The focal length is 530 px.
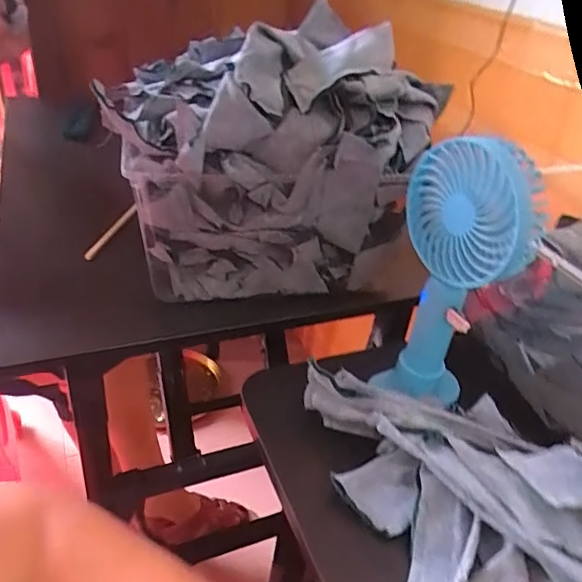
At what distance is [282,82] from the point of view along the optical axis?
0.45 meters

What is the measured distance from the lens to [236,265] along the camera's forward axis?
20.53 inches

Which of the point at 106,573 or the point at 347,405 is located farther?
the point at 347,405

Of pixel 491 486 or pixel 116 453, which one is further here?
pixel 116 453

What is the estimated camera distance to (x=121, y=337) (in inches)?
18.57

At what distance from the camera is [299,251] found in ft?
1.72

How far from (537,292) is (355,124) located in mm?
220

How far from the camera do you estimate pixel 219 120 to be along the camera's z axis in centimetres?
43.3

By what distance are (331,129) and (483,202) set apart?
0.15 meters

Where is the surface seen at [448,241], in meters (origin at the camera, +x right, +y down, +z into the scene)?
(0.112, -0.035, 0.379)

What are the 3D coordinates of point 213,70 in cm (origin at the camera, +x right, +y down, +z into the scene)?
(-7.4, -21.0, 50.7)

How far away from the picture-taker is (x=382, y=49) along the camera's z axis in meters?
0.48

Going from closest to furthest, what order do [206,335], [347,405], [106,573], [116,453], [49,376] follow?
[106,573]
[347,405]
[206,335]
[49,376]
[116,453]

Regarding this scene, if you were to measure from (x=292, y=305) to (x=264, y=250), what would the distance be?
0.07m

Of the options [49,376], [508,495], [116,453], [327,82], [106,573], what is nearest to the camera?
[106,573]

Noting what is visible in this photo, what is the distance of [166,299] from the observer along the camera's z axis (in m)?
0.54

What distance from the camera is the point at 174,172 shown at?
440mm

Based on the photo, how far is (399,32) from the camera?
0.91 meters

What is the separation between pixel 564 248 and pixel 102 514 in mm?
432

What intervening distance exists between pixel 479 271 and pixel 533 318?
0.524ft

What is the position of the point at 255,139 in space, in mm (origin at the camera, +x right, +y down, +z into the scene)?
(-30, -127, 449)

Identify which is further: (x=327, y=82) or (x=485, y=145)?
(x=327, y=82)
